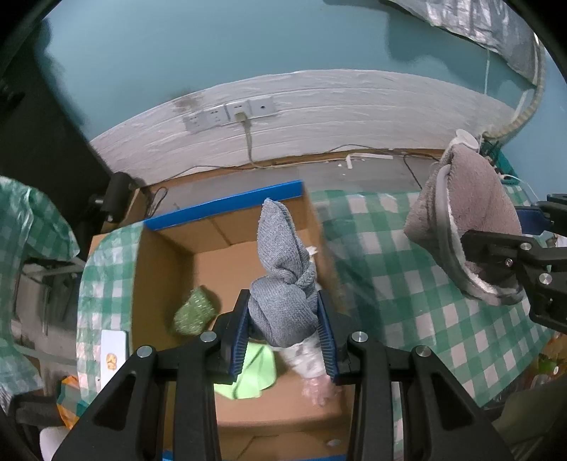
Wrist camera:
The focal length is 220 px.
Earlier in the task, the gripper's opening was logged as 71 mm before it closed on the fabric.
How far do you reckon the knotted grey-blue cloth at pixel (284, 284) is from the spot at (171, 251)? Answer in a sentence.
The knotted grey-blue cloth at pixel (284, 284) and the spot at (171, 251) are 28 cm apart.
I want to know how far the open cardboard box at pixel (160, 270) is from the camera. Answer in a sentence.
The open cardboard box at pixel (160, 270) appears at a camera distance of 28 cm.
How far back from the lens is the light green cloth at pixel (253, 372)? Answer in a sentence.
In camera coordinates, the light green cloth at pixel (253, 372) has a depth of 22 cm.
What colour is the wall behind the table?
The wall is light blue.
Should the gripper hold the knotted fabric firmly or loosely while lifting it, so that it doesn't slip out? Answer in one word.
Firmly
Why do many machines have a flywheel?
A flywheel stores rotational energy and helps keep the machine's speed steady.
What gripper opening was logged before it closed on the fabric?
71 mm
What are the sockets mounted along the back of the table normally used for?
Plugging in electrical devices
